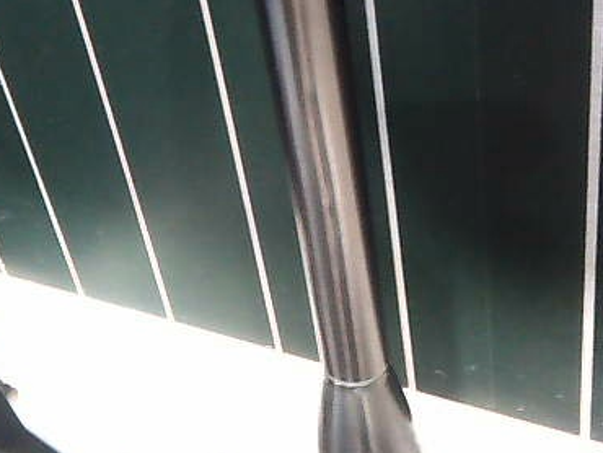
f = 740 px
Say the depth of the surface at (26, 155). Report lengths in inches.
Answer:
About 16.9 in
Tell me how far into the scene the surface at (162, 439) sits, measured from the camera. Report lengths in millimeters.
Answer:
About 444 mm
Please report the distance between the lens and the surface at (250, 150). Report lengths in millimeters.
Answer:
About 338 mm
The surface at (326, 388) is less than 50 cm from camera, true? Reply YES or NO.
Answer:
YES
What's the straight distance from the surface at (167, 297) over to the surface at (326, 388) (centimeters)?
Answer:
About 18.3 cm
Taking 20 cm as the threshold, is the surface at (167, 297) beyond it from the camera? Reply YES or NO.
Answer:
YES
